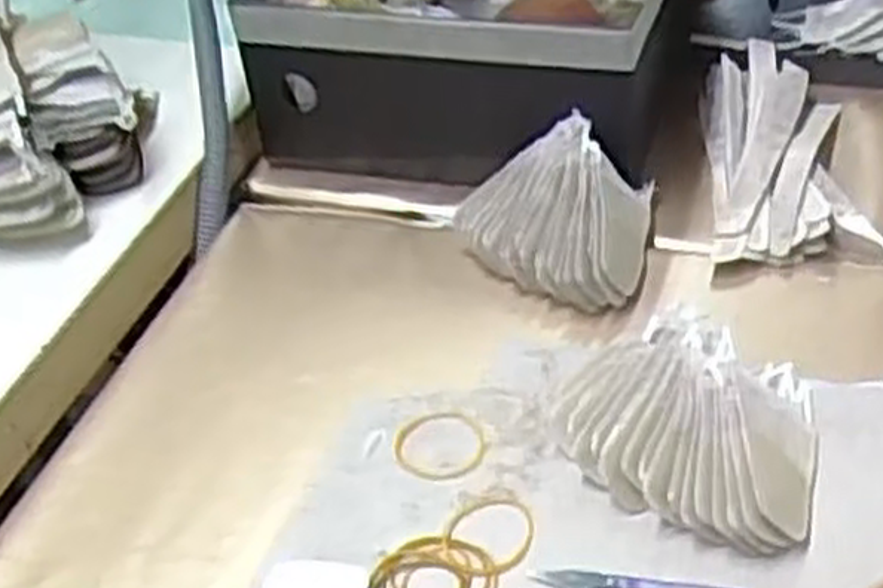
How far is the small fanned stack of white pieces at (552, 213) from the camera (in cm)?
68.8
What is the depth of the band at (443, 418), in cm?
59.8
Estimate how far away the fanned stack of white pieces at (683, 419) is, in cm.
58.1
